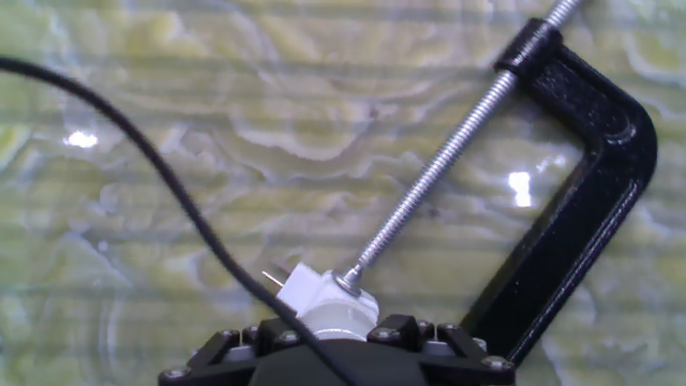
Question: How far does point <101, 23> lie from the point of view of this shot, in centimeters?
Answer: 33.4 cm.

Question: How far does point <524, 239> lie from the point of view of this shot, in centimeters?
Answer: 32.9 cm.

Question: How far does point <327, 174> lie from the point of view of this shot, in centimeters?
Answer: 33.6 cm.

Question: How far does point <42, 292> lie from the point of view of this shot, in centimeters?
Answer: 33.6 cm.

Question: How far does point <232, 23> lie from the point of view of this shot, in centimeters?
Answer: 33.4 cm.

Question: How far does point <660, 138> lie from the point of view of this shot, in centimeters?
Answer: 33.5 cm.

